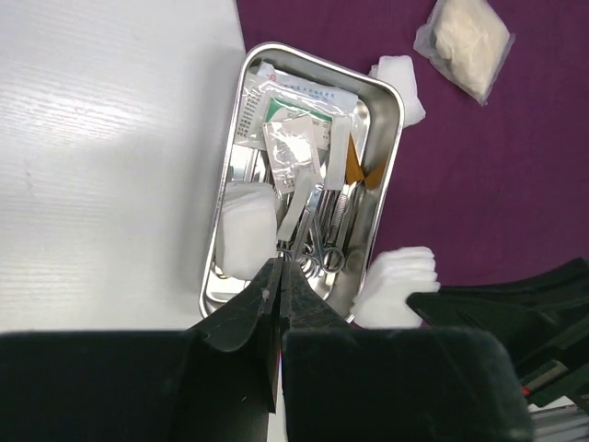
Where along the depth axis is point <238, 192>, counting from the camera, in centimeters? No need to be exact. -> Approximately 31 centimeters
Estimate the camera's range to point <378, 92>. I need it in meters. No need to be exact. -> Approximately 0.33 meters
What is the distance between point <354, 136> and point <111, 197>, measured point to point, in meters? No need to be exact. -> Approximately 0.23 meters
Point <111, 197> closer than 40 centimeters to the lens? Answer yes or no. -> Yes
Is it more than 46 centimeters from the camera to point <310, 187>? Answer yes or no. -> No
